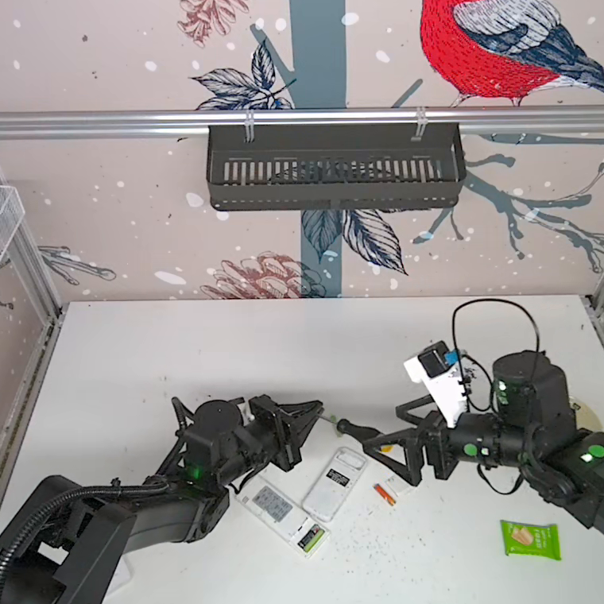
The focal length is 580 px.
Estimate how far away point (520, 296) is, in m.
1.26
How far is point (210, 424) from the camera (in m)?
0.70
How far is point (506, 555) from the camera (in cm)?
88.5
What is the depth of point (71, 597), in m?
0.46
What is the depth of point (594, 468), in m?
0.54
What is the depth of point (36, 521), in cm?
45.4
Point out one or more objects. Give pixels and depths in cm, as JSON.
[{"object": "green snack packet", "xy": [520, 540], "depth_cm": 89.0}]
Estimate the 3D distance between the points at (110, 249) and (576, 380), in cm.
94.8
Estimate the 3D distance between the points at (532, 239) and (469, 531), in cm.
60.1
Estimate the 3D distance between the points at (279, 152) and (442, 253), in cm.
42.3
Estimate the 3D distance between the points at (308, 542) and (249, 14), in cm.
79.7
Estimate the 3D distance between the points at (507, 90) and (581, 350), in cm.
53.0
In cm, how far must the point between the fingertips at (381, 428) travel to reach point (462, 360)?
15.1
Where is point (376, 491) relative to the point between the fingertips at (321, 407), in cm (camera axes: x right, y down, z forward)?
9.4, 14.7, 9.0
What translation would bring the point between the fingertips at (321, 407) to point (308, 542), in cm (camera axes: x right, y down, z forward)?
-1.8, 21.1, 3.0
